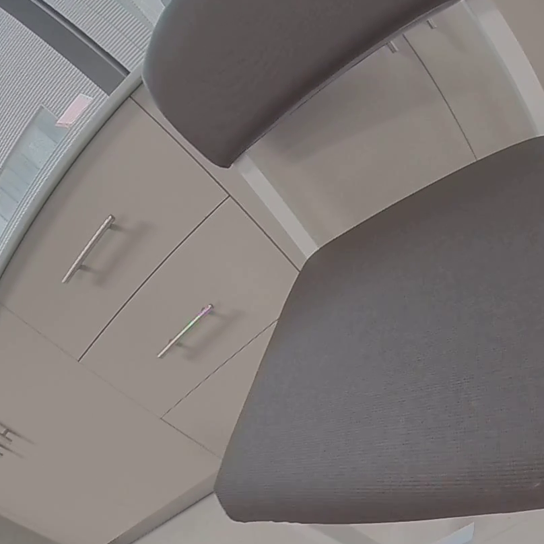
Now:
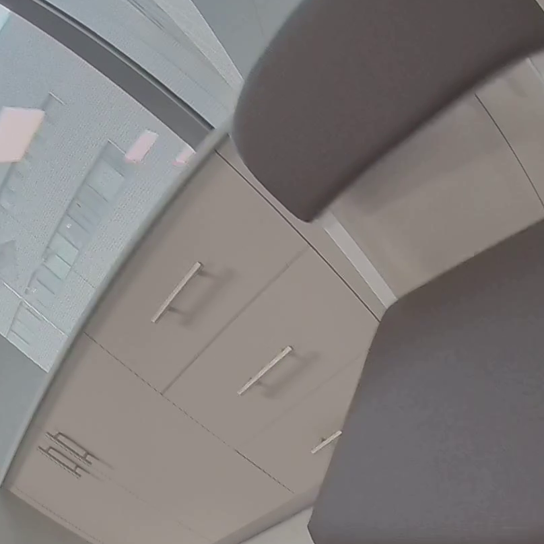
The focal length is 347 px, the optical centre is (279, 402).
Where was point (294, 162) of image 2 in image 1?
[208, 101]
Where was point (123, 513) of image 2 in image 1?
[51, 492]
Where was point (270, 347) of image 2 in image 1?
[189, 305]
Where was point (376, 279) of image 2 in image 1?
[296, 228]
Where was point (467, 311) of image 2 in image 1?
[387, 251]
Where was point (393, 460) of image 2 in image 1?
[300, 407]
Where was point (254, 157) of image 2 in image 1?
[167, 98]
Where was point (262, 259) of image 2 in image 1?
[178, 210]
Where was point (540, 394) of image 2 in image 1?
[462, 324]
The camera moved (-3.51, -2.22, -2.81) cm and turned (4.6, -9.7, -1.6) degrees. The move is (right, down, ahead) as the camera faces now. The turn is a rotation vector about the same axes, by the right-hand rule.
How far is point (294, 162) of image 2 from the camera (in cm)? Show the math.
Match in image 1: (208, 101)
Lens distortion: too large to triangulate
Depth by eye ≈ 38.8 cm
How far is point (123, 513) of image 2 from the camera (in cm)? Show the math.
Match in image 1: (51, 492)
Lens distortion: too large to triangulate
Depth by eye ≈ 102.1 cm
